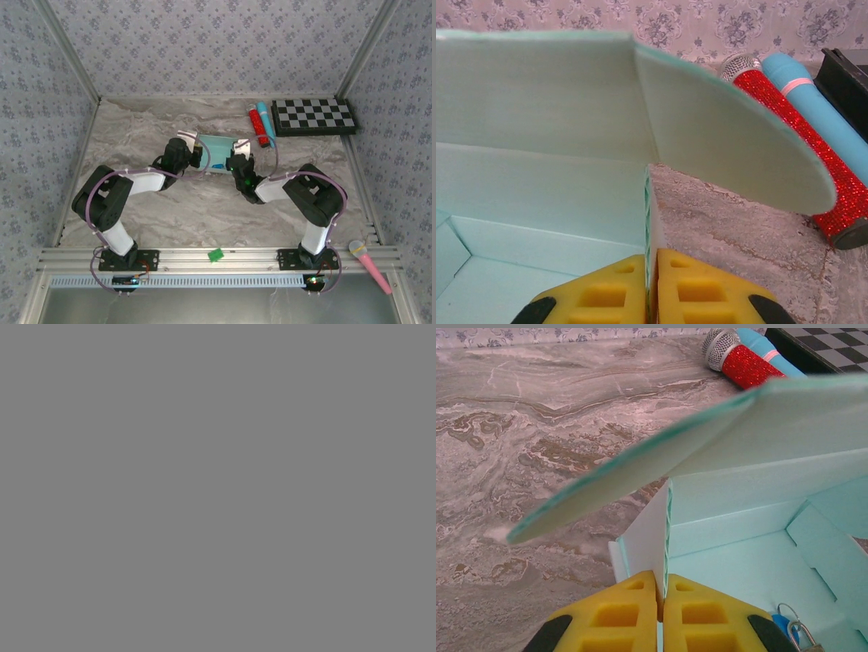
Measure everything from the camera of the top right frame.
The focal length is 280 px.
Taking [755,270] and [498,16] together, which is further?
[498,16]

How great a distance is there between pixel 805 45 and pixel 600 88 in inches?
17.98

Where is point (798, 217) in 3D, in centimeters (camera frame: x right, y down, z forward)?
(11.1, 4.2, 21.5)

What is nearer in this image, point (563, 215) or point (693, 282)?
point (693, 282)

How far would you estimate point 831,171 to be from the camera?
0.650 ft

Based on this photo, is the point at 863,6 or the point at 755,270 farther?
the point at 863,6

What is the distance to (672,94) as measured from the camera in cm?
5.9

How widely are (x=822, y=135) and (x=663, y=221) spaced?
152 mm

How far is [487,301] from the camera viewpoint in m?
0.180

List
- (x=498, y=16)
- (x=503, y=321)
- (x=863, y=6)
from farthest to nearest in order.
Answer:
1. (x=498, y=16)
2. (x=863, y=6)
3. (x=503, y=321)

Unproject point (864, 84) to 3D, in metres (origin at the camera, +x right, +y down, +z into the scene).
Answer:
(0.203, -0.074, 0.269)

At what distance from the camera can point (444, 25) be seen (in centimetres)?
42.6

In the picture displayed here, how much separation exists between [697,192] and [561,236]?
0.389 feet

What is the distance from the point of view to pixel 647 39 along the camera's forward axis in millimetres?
426

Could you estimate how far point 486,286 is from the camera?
186 mm

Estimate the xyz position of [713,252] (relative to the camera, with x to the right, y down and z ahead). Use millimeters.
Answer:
(42, 63, 197)

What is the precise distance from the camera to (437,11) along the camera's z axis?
1.356ft

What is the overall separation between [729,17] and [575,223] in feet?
1.237

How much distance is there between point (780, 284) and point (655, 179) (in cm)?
12.1

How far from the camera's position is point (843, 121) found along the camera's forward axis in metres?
0.241

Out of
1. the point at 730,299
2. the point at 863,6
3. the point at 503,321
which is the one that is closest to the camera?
the point at 730,299

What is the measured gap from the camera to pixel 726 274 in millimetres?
74

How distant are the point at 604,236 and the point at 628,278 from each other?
0.254 ft
